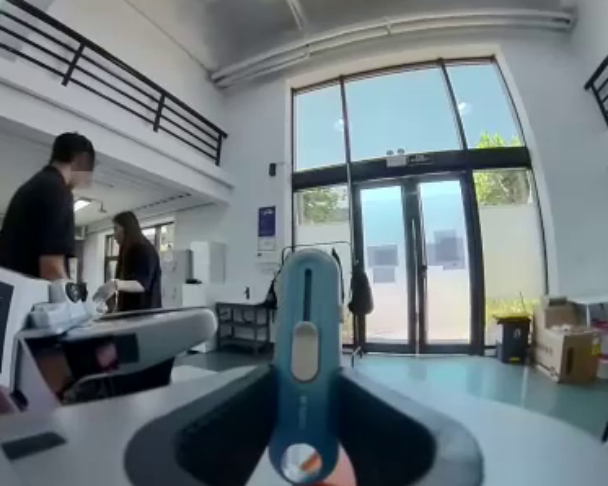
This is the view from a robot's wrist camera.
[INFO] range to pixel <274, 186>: 3.625 m
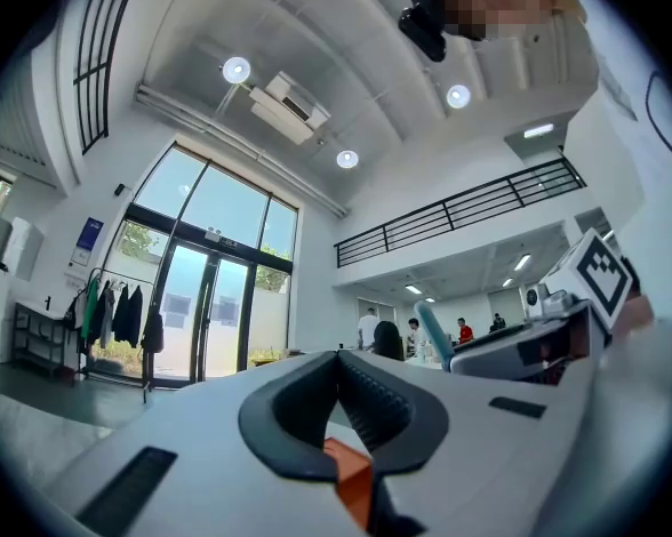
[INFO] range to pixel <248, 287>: 3.145 m
